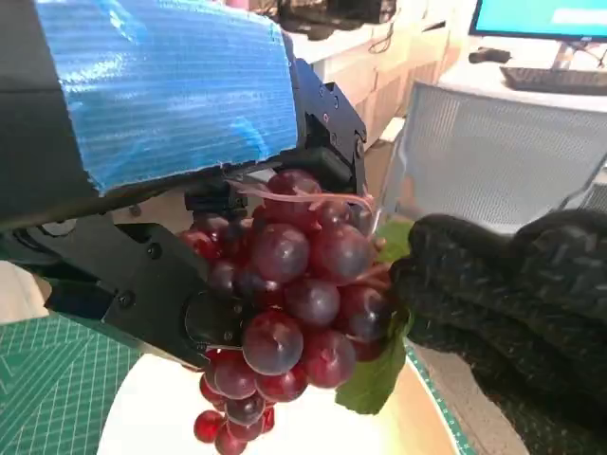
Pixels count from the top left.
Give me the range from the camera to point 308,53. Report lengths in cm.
136.4 centimetres.

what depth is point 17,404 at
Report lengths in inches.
12.2 inches, roughly.

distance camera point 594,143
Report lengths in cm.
Maybe 77.6 centimetres.

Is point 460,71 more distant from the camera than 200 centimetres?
No

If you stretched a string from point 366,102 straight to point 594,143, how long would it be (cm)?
That's roughly 141.1 centimetres.

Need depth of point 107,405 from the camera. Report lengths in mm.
It's about 312 millimetres away.

